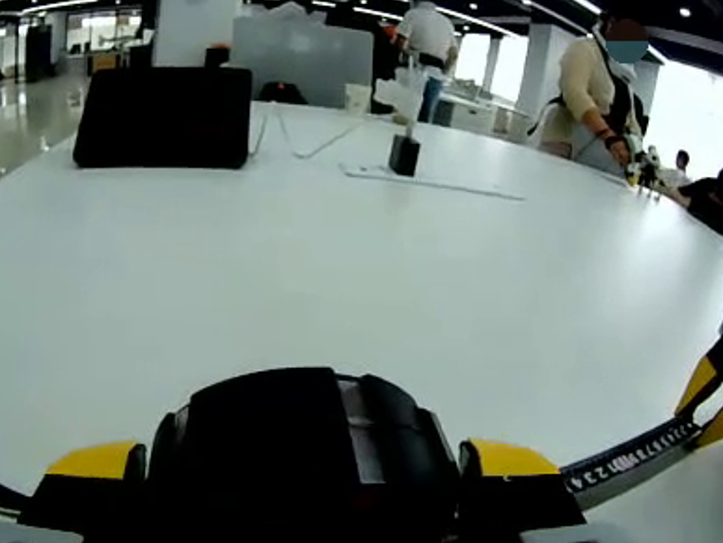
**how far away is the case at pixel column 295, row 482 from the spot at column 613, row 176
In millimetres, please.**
1689

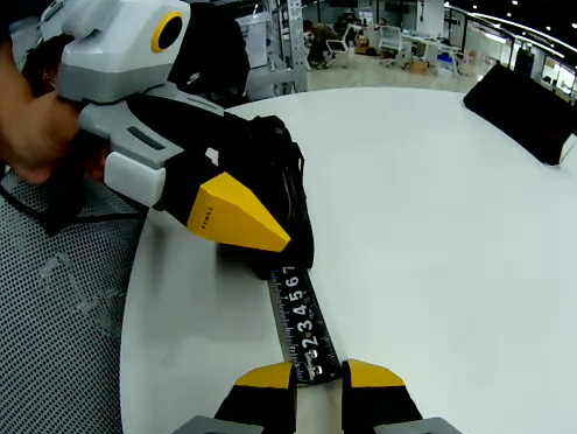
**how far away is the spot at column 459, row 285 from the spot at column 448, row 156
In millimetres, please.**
168

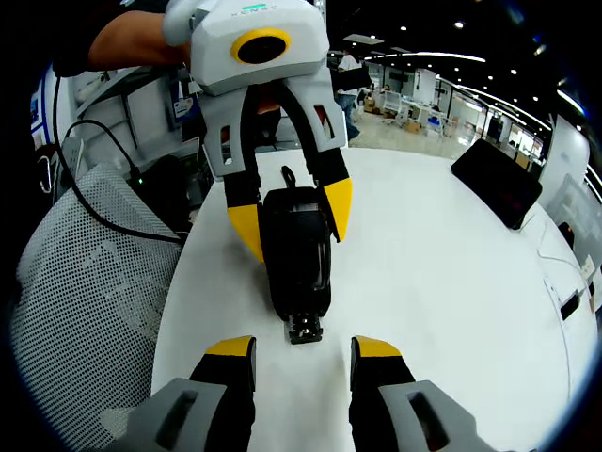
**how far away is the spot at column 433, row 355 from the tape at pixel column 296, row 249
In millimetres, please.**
143

